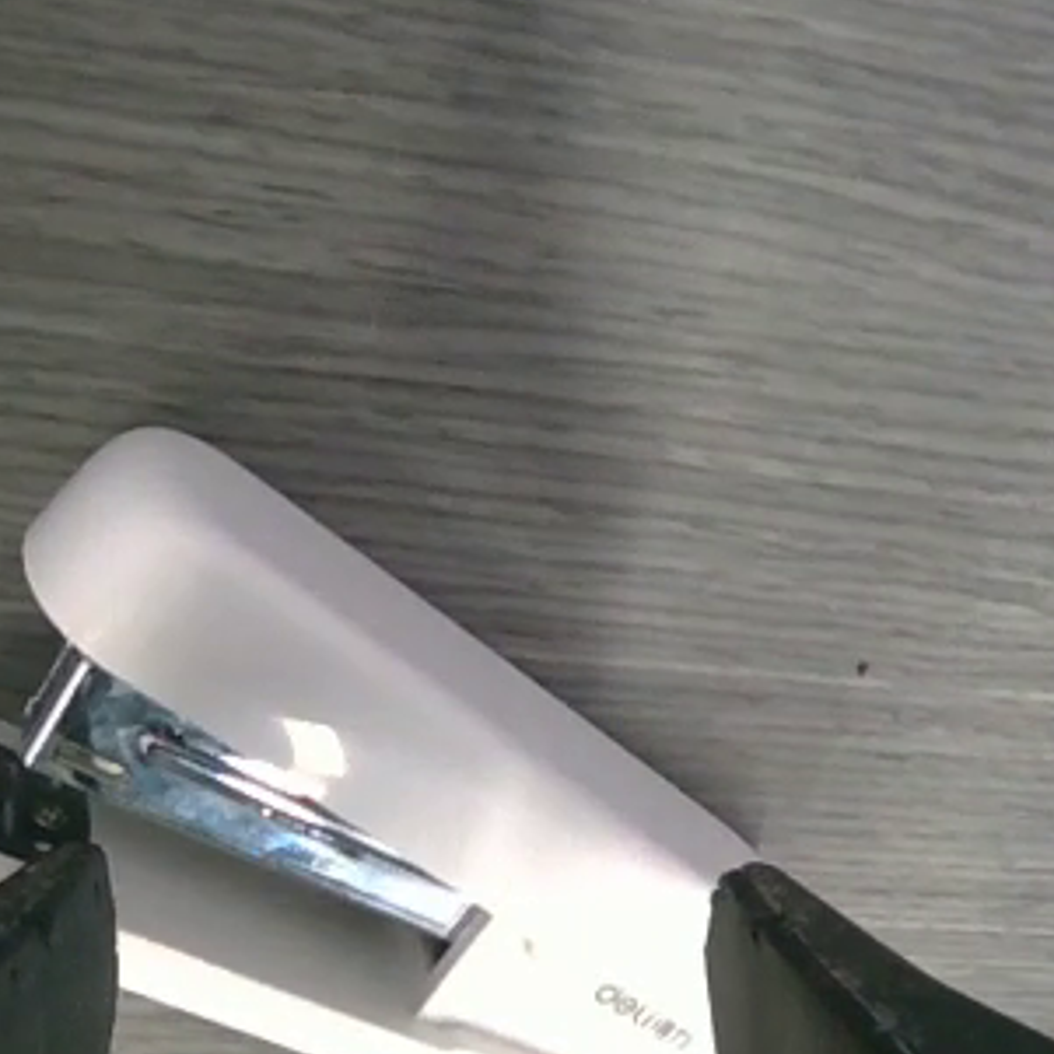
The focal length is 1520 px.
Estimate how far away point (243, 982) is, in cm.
16.1
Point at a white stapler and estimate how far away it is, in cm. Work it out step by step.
Position in the image: (407, 863)
Edges: (238, 1032), (471, 637)
Size in pixels = √((471 − 238)² + (1032 − 637)²) = 459 px
True size ≈ 5.0 cm
Depth = focal length × true size / size in pixels = 1520 × 5.0 / 459 = 16.6 cm
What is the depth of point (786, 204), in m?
0.15
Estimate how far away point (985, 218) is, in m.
0.16
